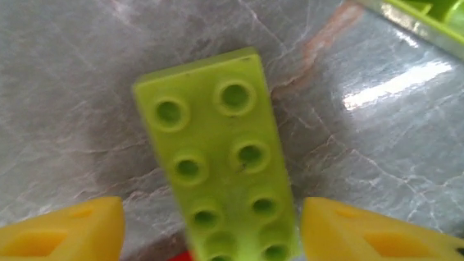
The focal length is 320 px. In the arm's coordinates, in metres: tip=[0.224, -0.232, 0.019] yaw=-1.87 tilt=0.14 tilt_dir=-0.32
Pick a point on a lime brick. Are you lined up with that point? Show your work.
Lime brick: pixel (220, 158)
Going straight down, the gripper lands at: (211, 212)
Error right in the image: about 0.003 m
Error up in the image: about 0.021 m
Image right, in the arm's axes = (cos(yaw), sin(yaw)) = (cos(-1.87), sin(-1.87)) = (-0.295, -0.956)
Image up, in the arm's axes = (-sin(yaw), cos(yaw)) = (0.956, -0.295)
Move = error right * image right + error up * image up = 0.003 * (-0.295, -0.956) + 0.021 * (0.956, -0.295) = (0.019, -0.009) m
New position = tip + move = (0.224, -0.232) + (0.019, -0.009) = (0.243, -0.241) m
Distance to move = sqrt(0.019^2 + (-0.009)^2) = 0.021 m
Lined up (within 0.02 m)? 0.021 >= 0.02, so no
